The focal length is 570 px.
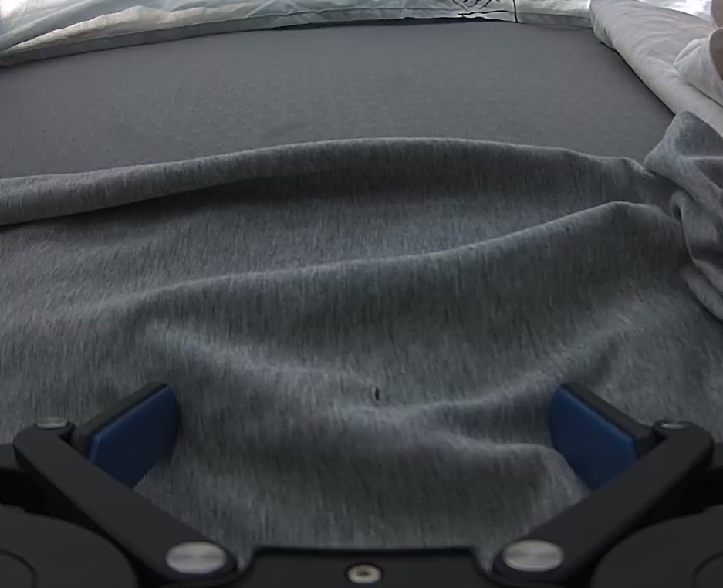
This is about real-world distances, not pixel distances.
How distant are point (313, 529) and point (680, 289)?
0.412 feet

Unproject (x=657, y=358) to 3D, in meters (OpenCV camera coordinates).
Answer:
(0.080, 0.019, 0.142)

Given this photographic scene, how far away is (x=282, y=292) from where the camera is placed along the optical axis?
0.157m

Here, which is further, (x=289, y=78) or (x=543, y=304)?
(x=289, y=78)

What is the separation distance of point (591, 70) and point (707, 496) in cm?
35.4

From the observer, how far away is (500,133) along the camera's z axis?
0.923ft

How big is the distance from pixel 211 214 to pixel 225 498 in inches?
4.98

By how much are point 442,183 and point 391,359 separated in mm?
96

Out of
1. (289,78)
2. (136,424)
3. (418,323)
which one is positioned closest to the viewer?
(136,424)

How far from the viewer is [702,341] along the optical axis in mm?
144

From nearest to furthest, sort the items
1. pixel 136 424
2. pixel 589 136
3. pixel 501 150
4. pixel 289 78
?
pixel 136 424 < pixel 501 150 < pixel 589 136 < pixel 289 78

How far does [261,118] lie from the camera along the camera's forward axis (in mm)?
295

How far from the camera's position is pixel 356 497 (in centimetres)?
12.0

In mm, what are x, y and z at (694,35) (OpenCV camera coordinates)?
(254, -192, 352)

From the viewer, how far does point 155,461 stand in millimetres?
118

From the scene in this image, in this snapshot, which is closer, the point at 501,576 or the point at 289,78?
the point at 501,576

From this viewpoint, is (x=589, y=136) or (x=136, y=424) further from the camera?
(x=589, y=136)

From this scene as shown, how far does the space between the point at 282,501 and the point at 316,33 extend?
0.377 metres

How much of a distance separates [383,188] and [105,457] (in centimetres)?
15.4

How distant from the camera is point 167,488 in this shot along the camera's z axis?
0.122 meters

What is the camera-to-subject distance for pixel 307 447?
125 millimetres

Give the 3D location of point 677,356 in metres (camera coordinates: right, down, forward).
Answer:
(0.087, 0.019, 0.142)

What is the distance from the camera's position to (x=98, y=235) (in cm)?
21.5
